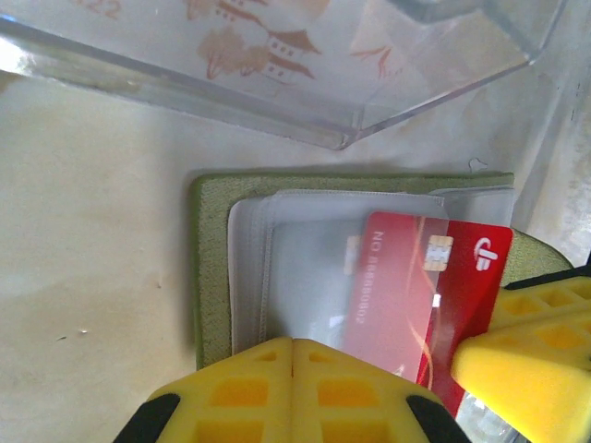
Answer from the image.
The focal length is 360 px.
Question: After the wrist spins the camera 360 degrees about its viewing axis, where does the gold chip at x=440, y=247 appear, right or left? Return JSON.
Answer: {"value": "right"}

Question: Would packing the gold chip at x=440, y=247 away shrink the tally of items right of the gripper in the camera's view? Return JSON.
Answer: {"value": "yes"}

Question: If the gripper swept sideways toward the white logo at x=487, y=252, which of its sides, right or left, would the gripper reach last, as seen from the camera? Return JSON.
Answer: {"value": "right"}

